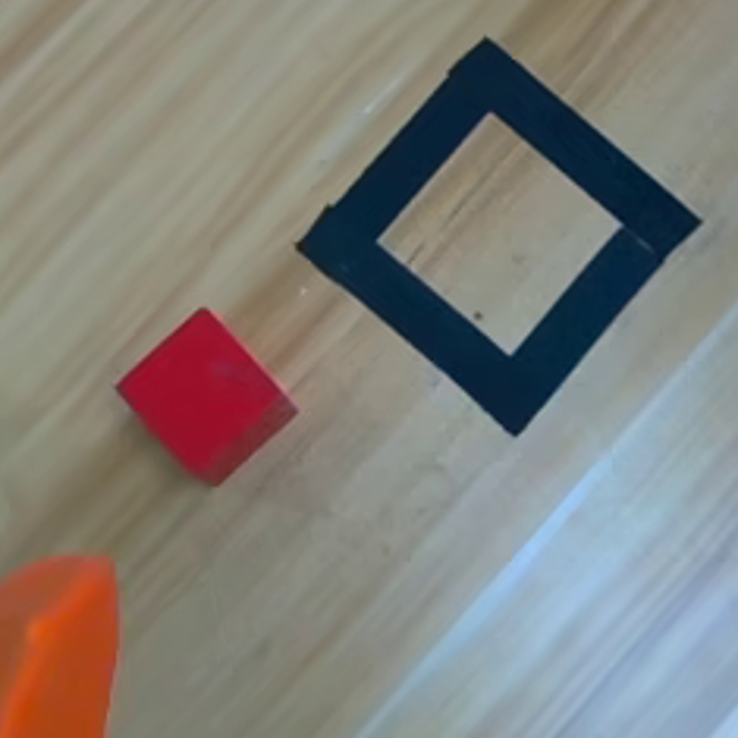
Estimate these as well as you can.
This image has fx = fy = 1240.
<question>After the wrist spins the camera half a turn around its viewing axis, where would the red cube at (x=205, y=400) be relative to the black tape square: left or right?
a. left
b. right</question>
<answer>b.</answer>
<question>If the red cube at (x=205, y=400) and the black tape square traded places in a tray, with the red cube at (x=205, y=400) moving to where the black tape square is, which way in the image would the red cube at (x=205, y=400) move, left or right?
a. left
b. right</question>
<answer>b.</answer>
<question>In a largest-first ranking, would it be wrong to place the red cube at (x=205, y=400) ahead of the black tape square?
a. no
b. yes</question>
<answer>b.</answer>
<question>Which would take more copies to span the length of a table: the black tape square or the red cube at (x=205, y=400)?
a. the black tape square
b. the red cube</question>
<answer>b.</answer>
